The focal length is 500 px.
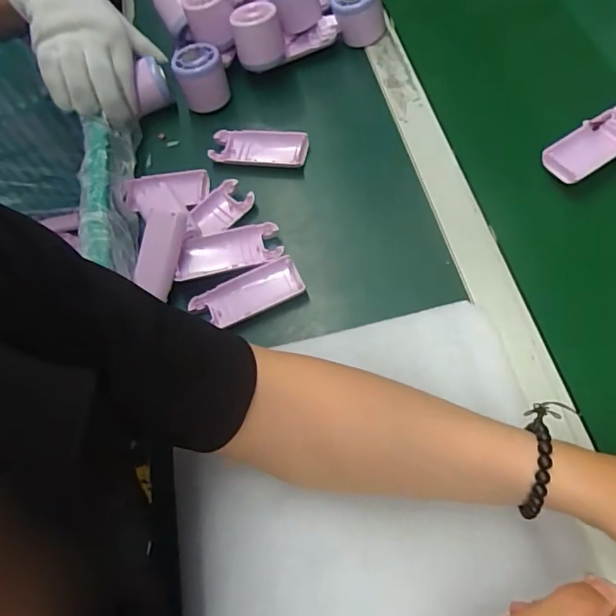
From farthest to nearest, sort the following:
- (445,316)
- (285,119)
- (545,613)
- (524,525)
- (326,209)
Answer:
(285,119) → (326,209) → (445,316) → (524,525) → (545,613)

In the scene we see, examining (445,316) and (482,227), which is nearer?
(445,316)

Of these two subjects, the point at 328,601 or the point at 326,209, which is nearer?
the point at 328,601

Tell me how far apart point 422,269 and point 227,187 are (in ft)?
0.712

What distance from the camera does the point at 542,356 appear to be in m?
0.402

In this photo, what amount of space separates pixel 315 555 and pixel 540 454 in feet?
0.557

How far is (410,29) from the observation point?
1.120m

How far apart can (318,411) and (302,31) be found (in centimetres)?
48.9

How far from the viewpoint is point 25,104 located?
27.49 inches

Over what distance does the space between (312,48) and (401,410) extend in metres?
0.472

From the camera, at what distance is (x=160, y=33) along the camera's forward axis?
780 millimetres

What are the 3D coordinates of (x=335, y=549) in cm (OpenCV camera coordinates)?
(1.9, 17.0, 35.4)

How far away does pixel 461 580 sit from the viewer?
33.4 cm

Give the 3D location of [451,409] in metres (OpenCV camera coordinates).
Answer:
(0.095, 0.067, 0.333)

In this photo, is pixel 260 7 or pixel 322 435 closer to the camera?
pixel 322 435

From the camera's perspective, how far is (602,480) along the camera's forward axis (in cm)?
28.8

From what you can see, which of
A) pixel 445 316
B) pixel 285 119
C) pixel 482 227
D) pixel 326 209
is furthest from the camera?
pixel 285 119

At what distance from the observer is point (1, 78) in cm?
66.7

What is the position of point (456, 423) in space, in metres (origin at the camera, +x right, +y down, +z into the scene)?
(0.095, 0.074, 0.320)

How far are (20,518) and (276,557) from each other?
19.2cm

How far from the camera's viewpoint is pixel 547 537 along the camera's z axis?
32.6 centimetres

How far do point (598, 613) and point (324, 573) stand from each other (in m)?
0.169

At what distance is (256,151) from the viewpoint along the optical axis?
1.781 ft
